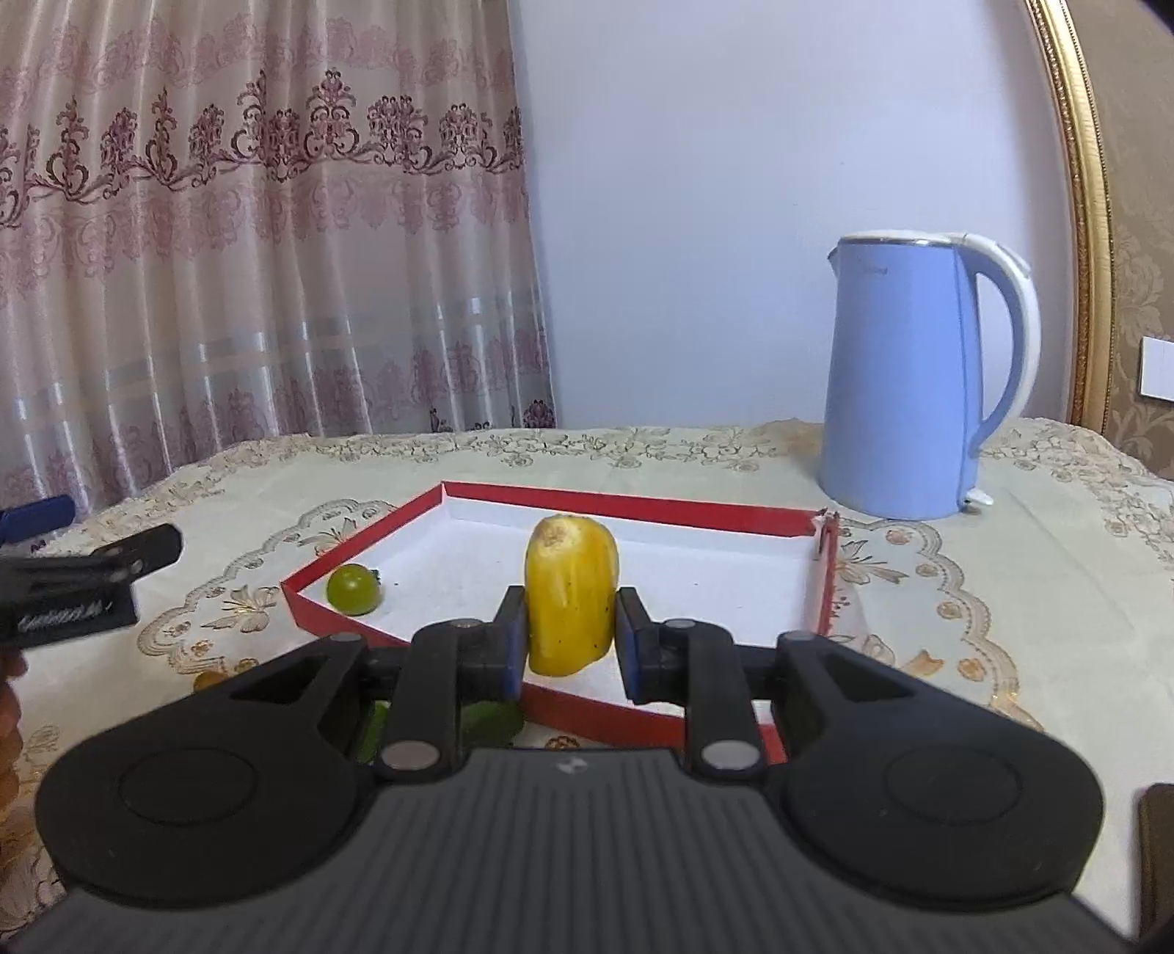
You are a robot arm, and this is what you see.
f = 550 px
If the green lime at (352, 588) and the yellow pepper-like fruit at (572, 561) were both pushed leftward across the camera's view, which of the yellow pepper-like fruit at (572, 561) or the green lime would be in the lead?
the green lime

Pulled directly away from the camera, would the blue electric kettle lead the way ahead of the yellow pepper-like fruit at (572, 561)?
yes

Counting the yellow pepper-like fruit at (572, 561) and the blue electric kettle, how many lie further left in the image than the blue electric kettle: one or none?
one

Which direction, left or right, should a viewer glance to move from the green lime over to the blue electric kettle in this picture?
right

